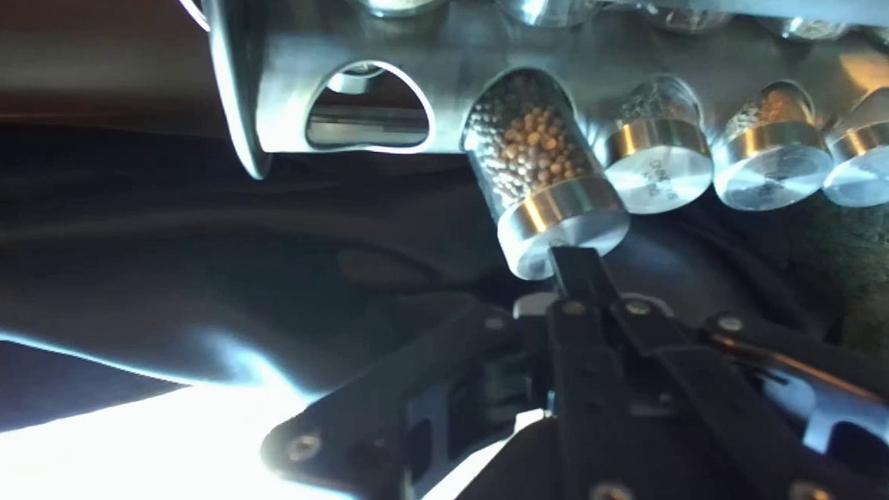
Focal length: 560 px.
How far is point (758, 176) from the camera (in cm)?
22.2
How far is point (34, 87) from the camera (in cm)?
54.9
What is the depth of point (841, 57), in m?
0.223
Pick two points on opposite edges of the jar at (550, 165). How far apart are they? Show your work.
Actual size ≈ 3.8 cm
Edges: (483, 193), (589, 150)
Size in the image = √((589 - 483)² + (193 - 150)²) = 114 px
